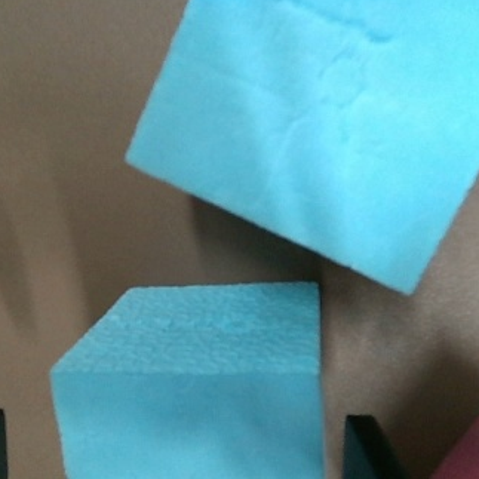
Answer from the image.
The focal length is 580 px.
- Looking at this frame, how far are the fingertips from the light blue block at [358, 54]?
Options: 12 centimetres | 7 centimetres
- 12 centimetres
